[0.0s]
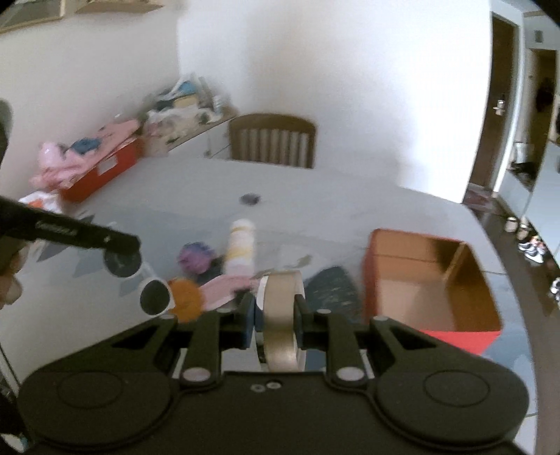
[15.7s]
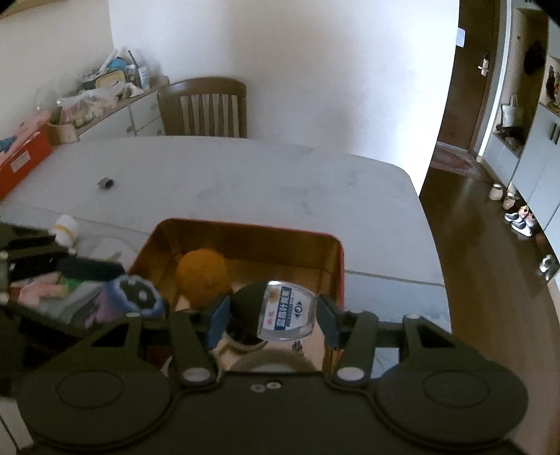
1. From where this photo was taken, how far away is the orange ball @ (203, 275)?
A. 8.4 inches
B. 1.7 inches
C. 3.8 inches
A. 8.4 inches
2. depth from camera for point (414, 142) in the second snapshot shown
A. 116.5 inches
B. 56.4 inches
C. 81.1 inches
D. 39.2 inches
D. 39.2 inches
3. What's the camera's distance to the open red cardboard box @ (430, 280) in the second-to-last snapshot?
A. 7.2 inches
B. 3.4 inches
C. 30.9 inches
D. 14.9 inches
D. 14.9 inches
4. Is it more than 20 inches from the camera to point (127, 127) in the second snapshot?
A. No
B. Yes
B. Yes
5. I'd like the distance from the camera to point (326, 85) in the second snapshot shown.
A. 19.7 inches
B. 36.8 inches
B. 36.8 inches
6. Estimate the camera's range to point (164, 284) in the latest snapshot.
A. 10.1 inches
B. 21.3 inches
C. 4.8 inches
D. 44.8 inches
A. 10.1 inches
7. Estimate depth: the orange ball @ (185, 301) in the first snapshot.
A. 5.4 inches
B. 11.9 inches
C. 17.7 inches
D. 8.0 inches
B. 11.9 inches
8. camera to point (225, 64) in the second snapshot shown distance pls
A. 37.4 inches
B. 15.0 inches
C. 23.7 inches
A. 37.4 inches
